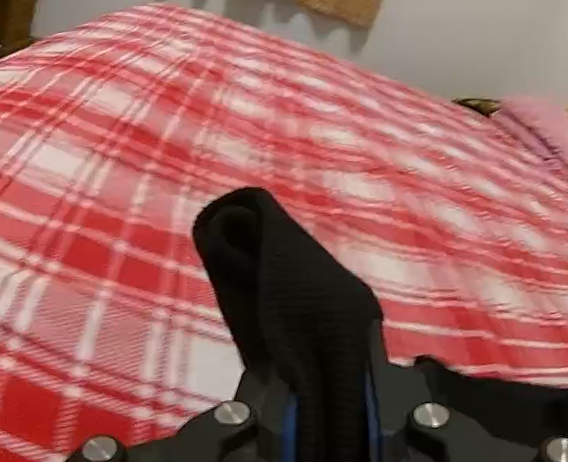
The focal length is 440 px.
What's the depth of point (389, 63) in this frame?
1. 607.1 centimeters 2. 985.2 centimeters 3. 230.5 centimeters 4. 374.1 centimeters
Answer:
3
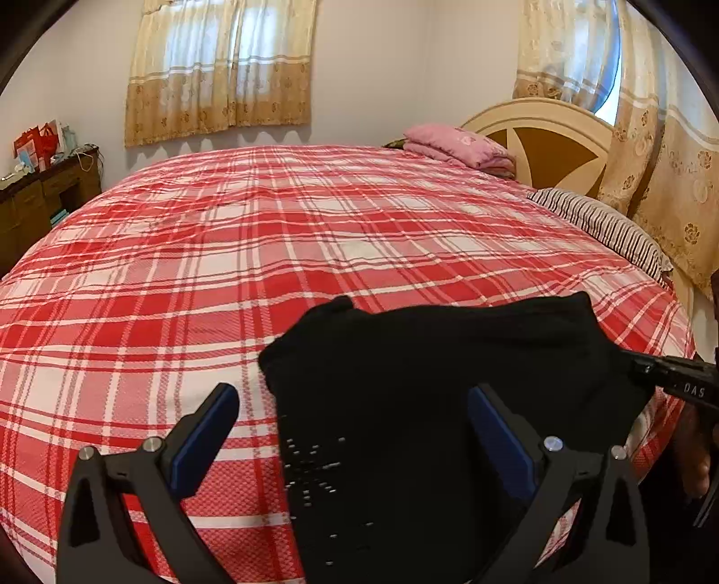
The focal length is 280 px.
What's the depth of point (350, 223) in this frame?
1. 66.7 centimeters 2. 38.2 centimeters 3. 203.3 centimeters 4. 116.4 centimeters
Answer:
2
